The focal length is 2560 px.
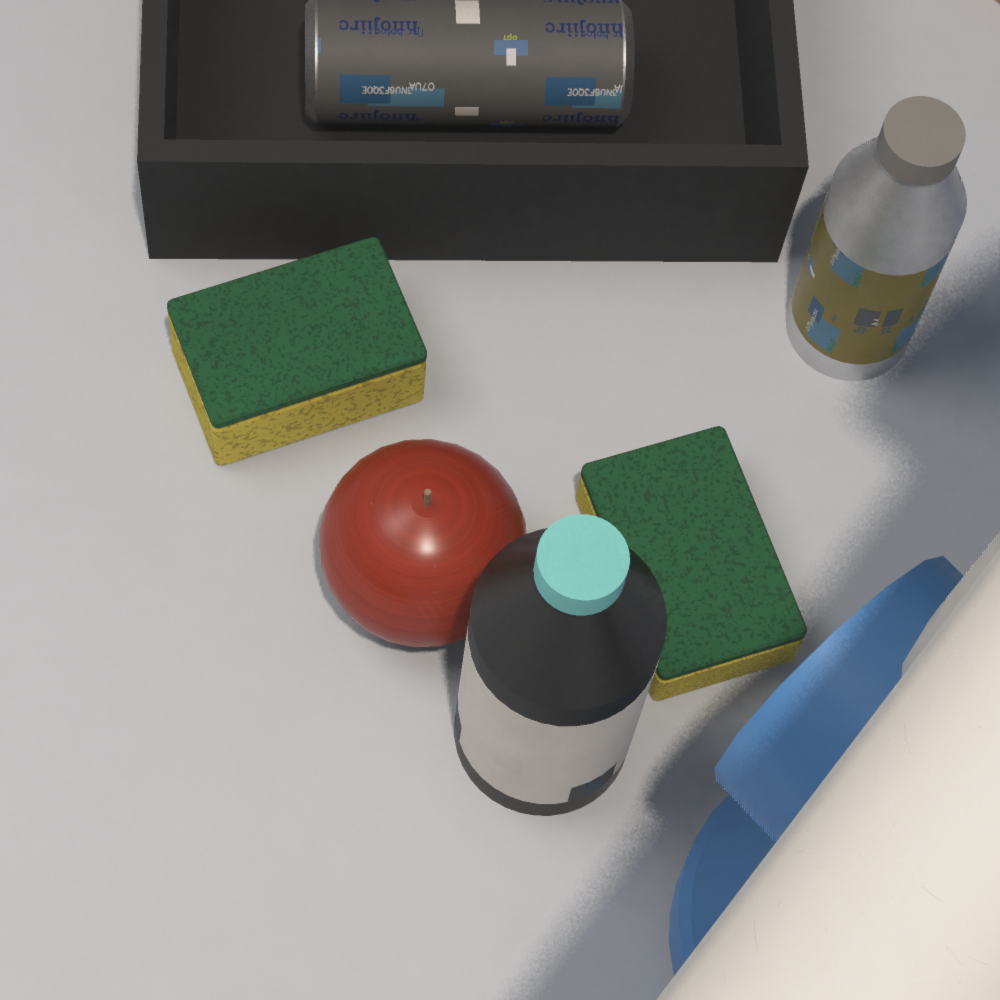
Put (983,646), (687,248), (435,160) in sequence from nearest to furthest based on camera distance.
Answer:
(983,646) < (435,160) < (687,248)

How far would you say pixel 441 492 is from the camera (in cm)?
93.2

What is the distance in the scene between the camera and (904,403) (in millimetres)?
1041

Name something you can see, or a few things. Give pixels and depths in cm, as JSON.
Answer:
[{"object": "bottle", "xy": [880, 243], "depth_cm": 94.8}]

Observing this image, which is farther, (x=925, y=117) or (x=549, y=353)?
(x=549, y=353)

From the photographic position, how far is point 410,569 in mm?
925

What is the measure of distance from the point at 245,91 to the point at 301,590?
0.747ft

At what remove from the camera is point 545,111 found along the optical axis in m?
1.049

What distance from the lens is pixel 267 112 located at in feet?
3.528

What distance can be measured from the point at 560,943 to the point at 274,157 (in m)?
0.317

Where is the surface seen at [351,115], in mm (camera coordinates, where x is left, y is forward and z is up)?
(61, 1047, 158)

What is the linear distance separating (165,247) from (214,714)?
199 millimetres

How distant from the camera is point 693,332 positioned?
1.048 metres

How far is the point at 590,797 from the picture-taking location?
3.132 feet

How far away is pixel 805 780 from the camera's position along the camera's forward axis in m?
0.752

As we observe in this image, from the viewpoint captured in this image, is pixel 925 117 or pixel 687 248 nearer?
pixel 925 117

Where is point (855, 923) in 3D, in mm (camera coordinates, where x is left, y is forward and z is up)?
(-73, 524, -87)

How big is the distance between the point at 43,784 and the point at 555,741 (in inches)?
8.00
